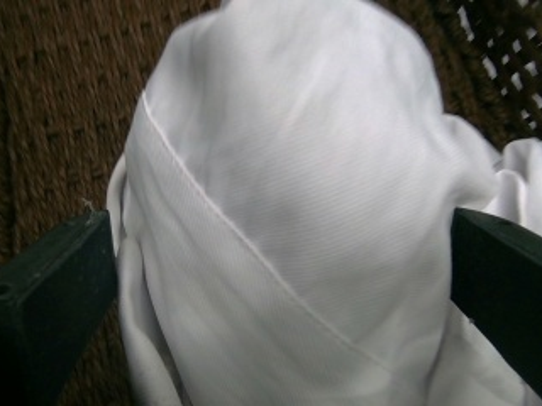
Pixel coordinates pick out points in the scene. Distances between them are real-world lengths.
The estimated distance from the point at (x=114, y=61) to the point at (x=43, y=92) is 4.0 cm.
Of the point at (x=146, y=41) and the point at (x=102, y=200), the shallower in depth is the point at (x=102, y=200).
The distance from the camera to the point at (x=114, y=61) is 19.1 cm.
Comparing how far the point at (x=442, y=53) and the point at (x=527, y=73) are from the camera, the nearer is the point at (x=527, y=73).
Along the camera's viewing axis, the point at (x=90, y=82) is 18.7 cm out.
